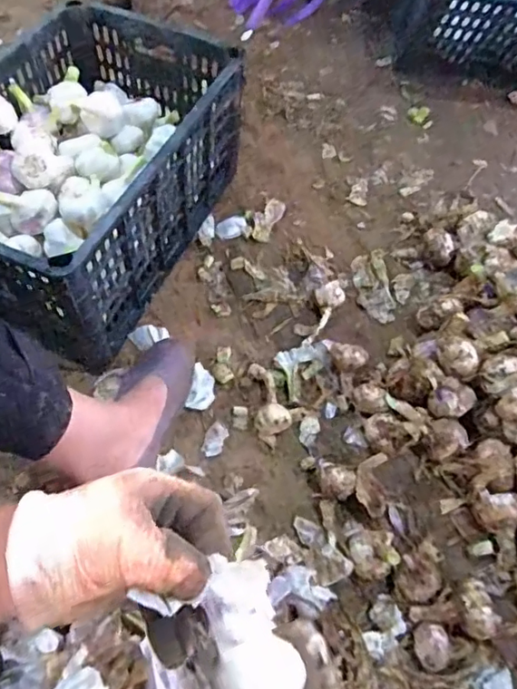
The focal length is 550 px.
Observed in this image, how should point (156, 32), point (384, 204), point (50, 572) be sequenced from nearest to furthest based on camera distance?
point (50, 572) → point (156, 32) → point (384, 204)

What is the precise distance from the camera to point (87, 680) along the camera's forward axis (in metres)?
0.499

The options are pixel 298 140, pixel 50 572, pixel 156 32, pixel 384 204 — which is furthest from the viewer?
pixel 298 140

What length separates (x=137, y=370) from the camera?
2.274 ft

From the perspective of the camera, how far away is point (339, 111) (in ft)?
3.359

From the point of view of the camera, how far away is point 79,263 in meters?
0.533

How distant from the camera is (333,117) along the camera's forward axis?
1.015m

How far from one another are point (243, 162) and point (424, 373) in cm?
47.5

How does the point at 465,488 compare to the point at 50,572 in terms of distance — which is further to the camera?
the point at 465,488

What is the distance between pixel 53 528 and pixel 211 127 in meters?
0.640

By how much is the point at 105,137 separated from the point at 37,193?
0.136 metres

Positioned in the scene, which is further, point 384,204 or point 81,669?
point 384,204

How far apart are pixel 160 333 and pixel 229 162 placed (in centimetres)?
32.3

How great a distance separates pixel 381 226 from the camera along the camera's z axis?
2.941 feet

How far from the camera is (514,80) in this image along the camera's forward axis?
103.2 cm

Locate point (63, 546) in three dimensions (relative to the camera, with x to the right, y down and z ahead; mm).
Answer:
(-94, 95, 267)

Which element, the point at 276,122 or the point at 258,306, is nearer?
the point at 258,306

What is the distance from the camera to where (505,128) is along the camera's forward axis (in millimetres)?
1016

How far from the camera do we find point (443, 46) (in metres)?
0.973

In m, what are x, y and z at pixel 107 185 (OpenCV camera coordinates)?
(-0.201, -0.213, 0.697)

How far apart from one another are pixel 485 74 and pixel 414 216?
14.76 inches

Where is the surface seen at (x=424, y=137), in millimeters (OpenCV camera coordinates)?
(305, -382, 985)

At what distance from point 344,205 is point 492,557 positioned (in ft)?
1.797
